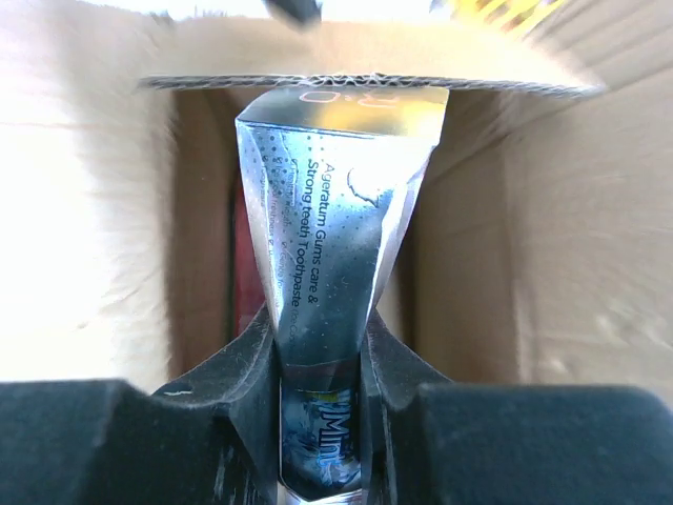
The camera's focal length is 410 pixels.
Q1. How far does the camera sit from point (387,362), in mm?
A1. 89mm

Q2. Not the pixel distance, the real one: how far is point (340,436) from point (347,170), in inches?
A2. 2.6in

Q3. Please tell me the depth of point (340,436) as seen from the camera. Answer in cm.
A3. 10.6cm

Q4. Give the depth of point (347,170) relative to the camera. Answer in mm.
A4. 88mm

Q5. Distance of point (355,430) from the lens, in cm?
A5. 10.6cm

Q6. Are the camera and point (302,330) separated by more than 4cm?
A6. yes

